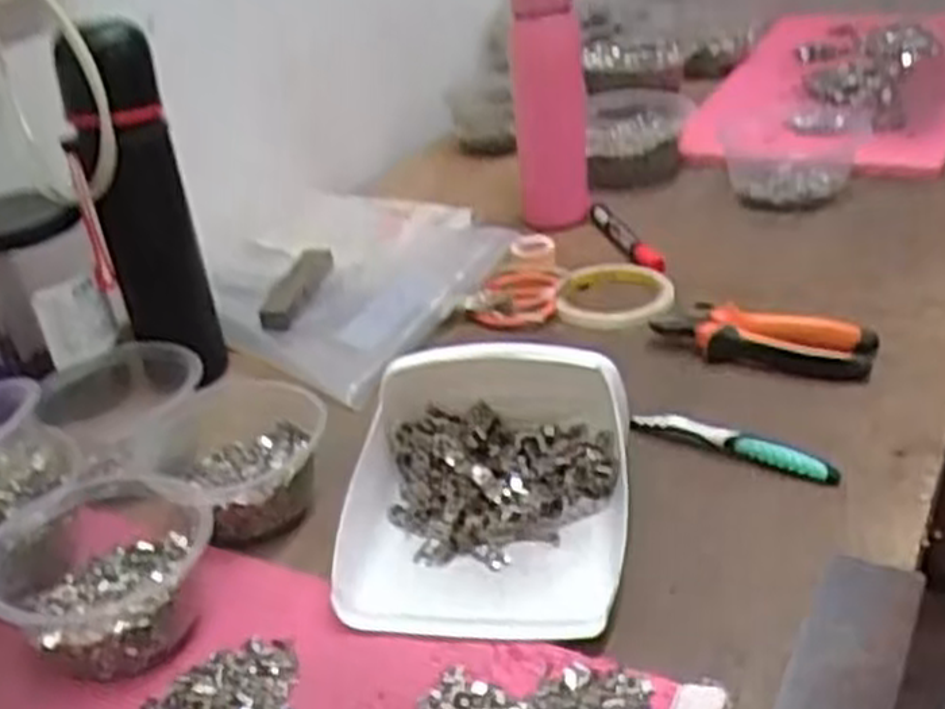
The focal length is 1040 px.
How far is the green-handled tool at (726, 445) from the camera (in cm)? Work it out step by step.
Edges: (632, 415), (841, 476)
True size across the line of sight ~ 13.4 cm
Size in the image = sqrt((841 - 632)**2 + (476 - 415)**2) = 218 px
Depth = focal length * true size / size in the image = 1040 * 13.4 / 218 = 63.9 cm
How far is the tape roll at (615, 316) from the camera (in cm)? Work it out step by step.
Edges: (556, 296), (675, 296)
True size across the line of sight ~ 9.6 cm
Size in the image = 675 - 556 = 119 px
Depth = focal length * true size / size in the image = 1040 * 9.6 / 119 = 83.9 cm
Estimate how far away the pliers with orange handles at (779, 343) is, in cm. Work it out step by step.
Edges: (650, 325), (876, 354)
True size across the line of sight ~ 16.1 cm
Size in the image = sqrt((876 - 650)**2 + (354 - 325)**2) = 228 px
Depth = focal length * true size / size in the image = 1040 * 16.1 / 228 = 73.4 cm
